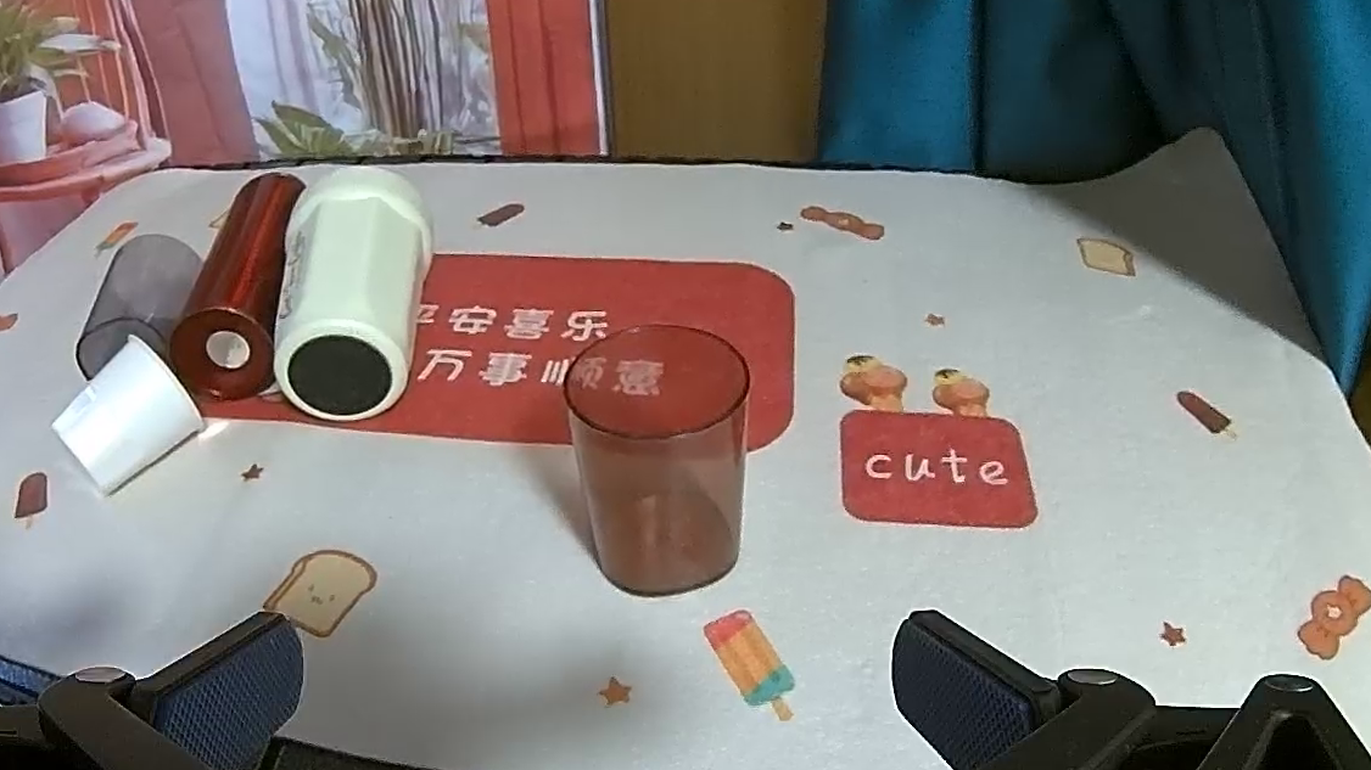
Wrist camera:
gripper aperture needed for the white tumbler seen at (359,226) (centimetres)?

7.2 cm

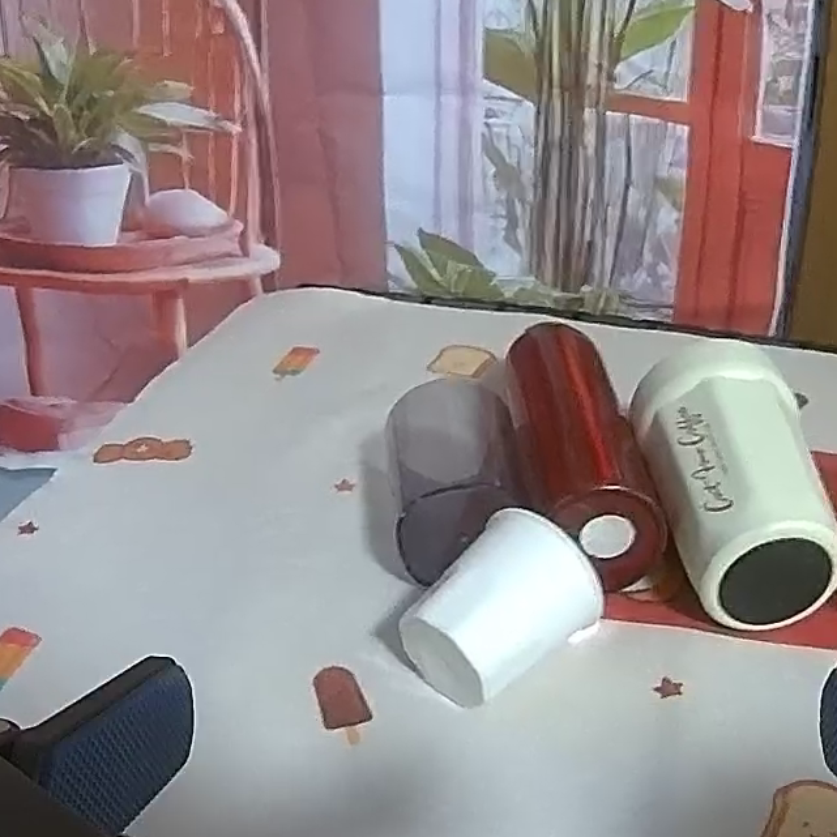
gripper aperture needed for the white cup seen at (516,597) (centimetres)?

5.5 cm

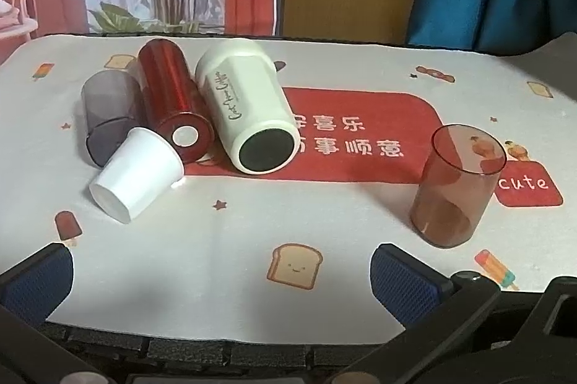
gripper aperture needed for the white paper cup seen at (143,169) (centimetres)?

5.3 cm

